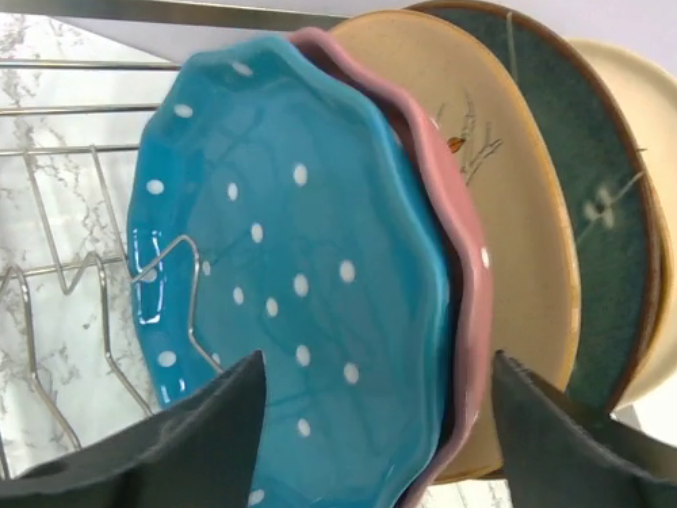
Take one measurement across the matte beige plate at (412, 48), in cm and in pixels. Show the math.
True size ≈ 13.8 cm
Edges: (400, 11), (575, 352)
Size in pixels = √((575 − 400)² + (352 − 11)²) = 383 px
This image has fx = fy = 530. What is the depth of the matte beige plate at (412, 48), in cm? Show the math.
Distance = focal length × true size / size in pixels = 530 × 13.8 / 383 = 19.1 cm
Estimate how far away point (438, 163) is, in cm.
14.6
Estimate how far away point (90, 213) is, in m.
0.29
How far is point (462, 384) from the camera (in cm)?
15.0
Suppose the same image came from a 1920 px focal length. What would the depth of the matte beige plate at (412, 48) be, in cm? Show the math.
Distance = focal length × true size / size in pixels = 1920 × 13.8 / 383 = 69.2 cm
